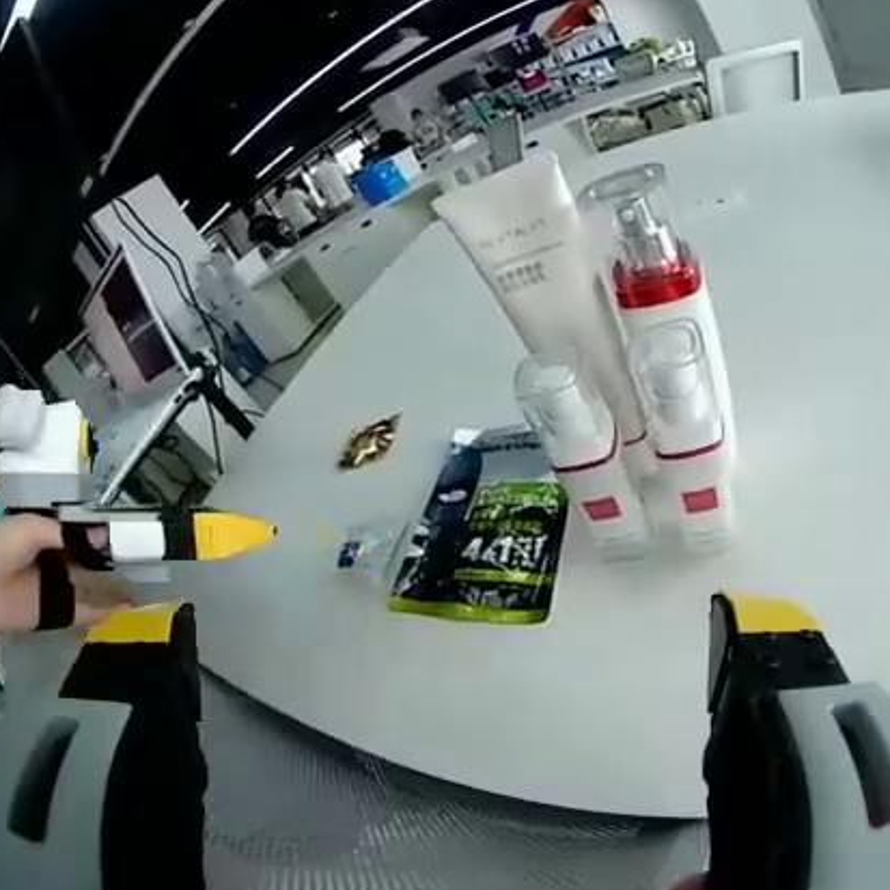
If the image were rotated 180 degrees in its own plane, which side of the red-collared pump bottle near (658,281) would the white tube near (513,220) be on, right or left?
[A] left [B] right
[B]

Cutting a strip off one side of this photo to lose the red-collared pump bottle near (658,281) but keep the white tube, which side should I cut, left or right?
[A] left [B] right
[B]

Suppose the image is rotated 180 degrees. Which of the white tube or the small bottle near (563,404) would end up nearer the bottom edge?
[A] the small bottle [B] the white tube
[B]

